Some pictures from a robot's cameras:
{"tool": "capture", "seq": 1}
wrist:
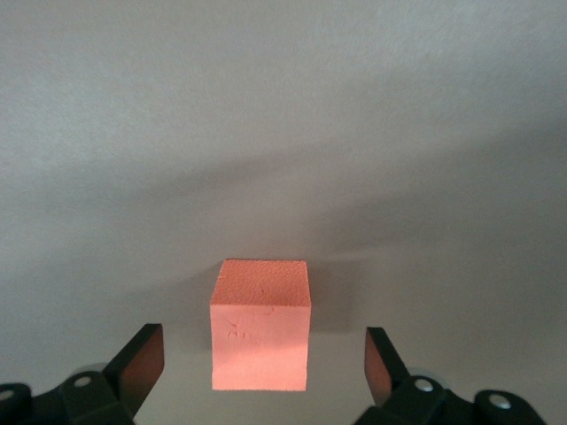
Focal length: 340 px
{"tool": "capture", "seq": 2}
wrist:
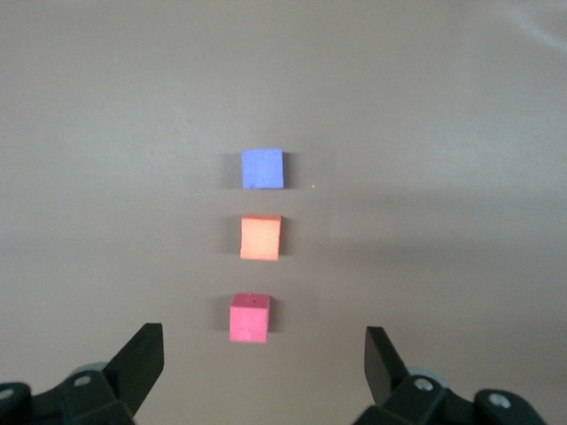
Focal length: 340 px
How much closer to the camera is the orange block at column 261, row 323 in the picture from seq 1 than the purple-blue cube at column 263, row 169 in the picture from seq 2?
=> 32.9 cm
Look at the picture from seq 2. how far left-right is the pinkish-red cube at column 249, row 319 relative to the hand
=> left: 5.0 cm
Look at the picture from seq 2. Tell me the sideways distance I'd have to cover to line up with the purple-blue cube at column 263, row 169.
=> left: 2.5 cm
